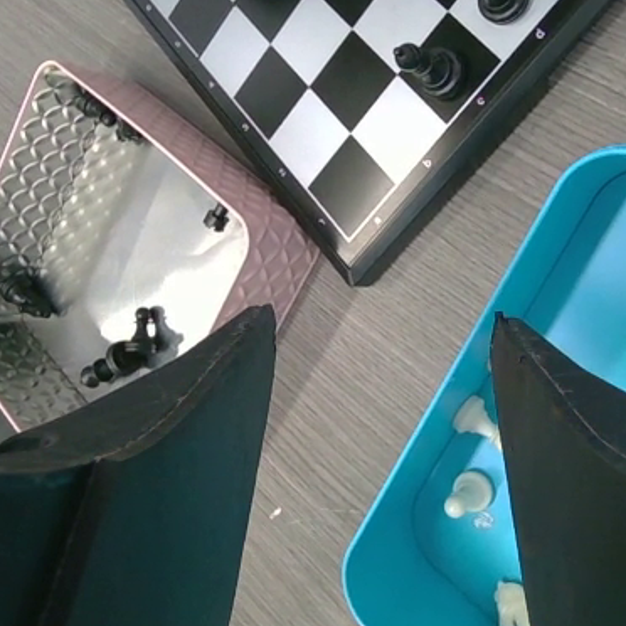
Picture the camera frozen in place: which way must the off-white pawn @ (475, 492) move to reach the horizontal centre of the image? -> Left
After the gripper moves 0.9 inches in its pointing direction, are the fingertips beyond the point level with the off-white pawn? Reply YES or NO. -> YES
